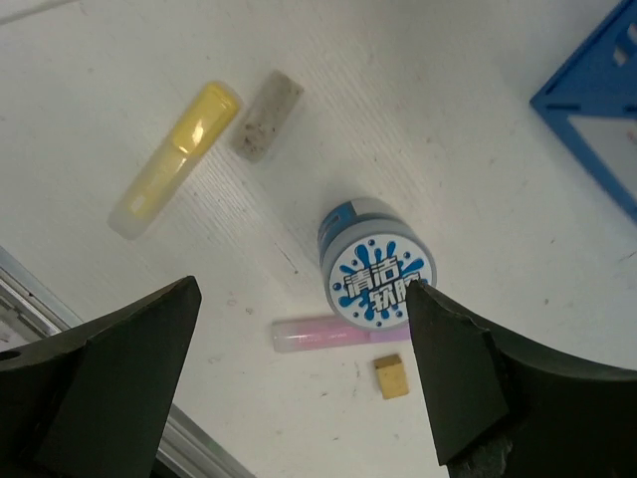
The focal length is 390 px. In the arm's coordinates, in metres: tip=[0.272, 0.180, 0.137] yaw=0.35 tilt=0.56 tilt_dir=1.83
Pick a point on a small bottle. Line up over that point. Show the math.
Small bottle: pixel (211, 112)
Spot straight below the gripper: (298, 210)
Error right in the picture ≈ -0.052 m
Error up in the picture ≈ 0.063 m
Picture right, in the arm's axes = (cos(yaw), sin(yaw)) = (cos(0.35), sin(0.35)) = (0.939, 0.343)
Picture up, in the arm's axes = (-sin(yaw), cos(yaw)) = (-0.343, 0.939)
Move = error right · picture right + error up · picture up = -0.052 · (0.939, 0.343) + 0.063 · (-0.343, 0.939) = (-0.070, 0.041) m
New position = tip + move = (0.272, 0.180) + (-0.070, 0.041) = (0.202, 0.221) m
Distance to move = √((-0.070)² + 0.041²) = 0.081 m
Lined up already (within 0.02 m)? 0.081 ≥ 0.02, so no
